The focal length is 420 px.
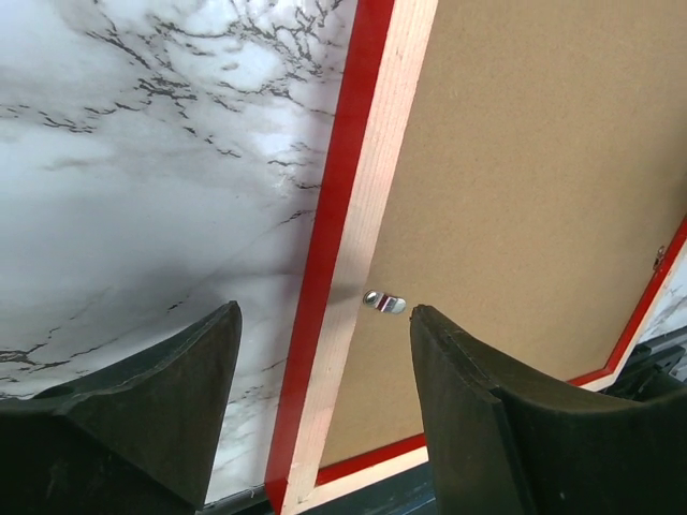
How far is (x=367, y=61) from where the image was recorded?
12.9 cm

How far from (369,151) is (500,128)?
77 mm

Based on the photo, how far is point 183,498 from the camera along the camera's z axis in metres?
0.094

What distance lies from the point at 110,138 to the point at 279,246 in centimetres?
6.4

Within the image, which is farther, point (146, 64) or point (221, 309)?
point (221, 309)

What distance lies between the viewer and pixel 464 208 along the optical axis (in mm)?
190

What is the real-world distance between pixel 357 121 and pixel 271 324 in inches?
3.37

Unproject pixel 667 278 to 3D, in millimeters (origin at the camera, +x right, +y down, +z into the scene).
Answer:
(267, 13, 345)

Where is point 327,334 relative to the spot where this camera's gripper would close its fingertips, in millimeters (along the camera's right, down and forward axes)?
(-1, 9, 13)

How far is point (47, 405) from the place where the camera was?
0.062 meters

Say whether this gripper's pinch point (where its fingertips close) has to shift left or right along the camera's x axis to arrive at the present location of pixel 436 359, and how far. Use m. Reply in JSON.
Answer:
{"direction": "right", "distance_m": 0.030}

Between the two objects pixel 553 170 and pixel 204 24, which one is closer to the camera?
pixel 204 24

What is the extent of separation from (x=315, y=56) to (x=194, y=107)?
1.63 inches

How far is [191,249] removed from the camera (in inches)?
5.47

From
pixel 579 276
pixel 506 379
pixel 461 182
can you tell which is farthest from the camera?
pixel 579 276

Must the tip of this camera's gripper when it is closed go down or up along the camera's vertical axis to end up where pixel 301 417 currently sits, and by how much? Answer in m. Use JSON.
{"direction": "down", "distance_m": 0.046}

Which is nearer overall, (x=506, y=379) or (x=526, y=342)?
(x=506, y=379)

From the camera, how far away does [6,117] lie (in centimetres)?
10.0

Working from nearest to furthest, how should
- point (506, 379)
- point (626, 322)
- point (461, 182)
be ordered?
point (506, 379) < point (461, 182) < point (626, 322)

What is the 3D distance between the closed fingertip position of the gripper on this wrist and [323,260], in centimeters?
2.1

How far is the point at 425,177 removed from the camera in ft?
0.557

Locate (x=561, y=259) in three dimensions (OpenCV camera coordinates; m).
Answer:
(0.133, -0.002, 0.258)

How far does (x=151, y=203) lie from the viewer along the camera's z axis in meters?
0.126

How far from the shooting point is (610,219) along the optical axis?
0.266 m

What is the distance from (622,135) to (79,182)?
0.849 feet

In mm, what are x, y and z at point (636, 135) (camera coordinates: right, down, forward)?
(165, -73, 237)

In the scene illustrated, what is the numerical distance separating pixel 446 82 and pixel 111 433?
14.9cm
